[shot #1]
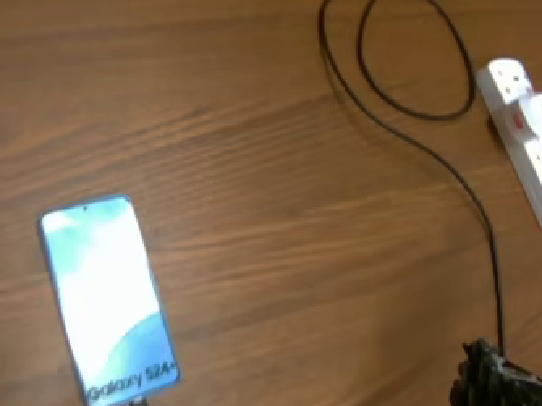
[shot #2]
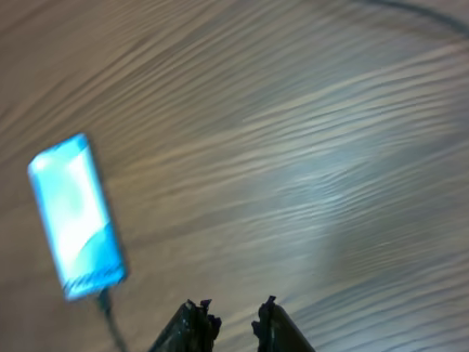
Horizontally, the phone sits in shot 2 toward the left.
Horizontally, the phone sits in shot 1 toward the left.
